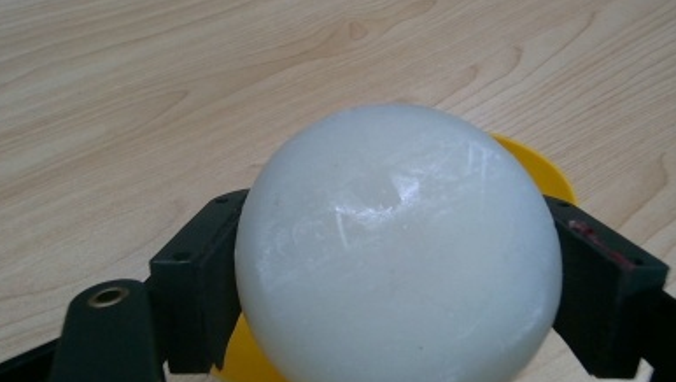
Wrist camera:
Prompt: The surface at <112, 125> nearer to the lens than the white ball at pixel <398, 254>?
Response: No.

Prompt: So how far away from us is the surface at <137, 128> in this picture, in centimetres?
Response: Around 19.7 centimetres.

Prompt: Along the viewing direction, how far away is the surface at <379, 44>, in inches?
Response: Around 8.8 inches.

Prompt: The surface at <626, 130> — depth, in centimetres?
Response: Around 20.1 centimetres.

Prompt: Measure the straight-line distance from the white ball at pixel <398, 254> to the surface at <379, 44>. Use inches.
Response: Around 7.3 inches.

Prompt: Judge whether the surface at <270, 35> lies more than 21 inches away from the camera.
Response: No.

